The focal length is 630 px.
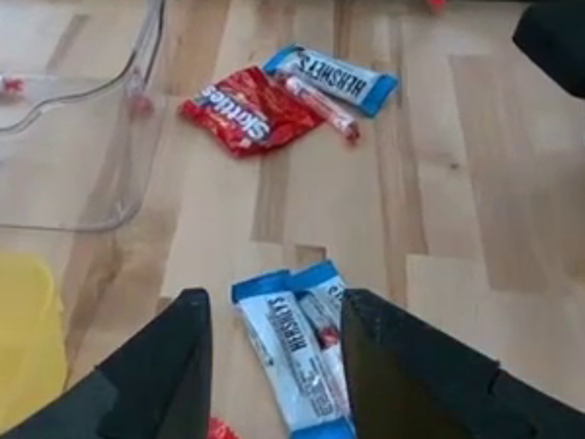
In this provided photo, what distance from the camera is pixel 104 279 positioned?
34.0 cm

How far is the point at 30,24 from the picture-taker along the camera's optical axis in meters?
0.502

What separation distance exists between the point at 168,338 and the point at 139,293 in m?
0.263

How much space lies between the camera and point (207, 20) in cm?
51.5

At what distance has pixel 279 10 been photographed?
526mm

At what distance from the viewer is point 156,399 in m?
0.066

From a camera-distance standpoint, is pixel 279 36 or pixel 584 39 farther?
pixel 279 36

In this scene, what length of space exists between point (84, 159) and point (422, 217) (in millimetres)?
216

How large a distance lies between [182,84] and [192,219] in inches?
5.17

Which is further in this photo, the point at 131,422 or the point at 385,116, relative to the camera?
the point at 385,116

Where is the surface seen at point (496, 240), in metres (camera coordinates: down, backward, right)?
(0.012, -0.373, 0.114)

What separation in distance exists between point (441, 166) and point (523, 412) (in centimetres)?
35.4

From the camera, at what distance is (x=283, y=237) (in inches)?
14.41

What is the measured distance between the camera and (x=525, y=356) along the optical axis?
0.325m

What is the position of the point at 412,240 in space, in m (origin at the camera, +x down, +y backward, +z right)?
(0.012, -0.370, 0.067)

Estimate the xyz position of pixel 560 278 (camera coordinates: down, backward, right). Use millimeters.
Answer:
(31, -357, 142)

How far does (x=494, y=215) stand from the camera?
38.5 cm

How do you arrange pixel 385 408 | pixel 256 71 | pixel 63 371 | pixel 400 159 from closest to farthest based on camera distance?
pixel 385 408, pixel 63 371, pixel 400 159, pixel 256 71

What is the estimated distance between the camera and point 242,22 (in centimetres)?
51.4

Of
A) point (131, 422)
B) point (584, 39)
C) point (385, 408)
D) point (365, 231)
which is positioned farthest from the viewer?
point (365, 231)

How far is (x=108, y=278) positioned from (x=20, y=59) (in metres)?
0.233

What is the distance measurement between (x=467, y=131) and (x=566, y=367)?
0.173m

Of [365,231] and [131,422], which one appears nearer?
[131,422]
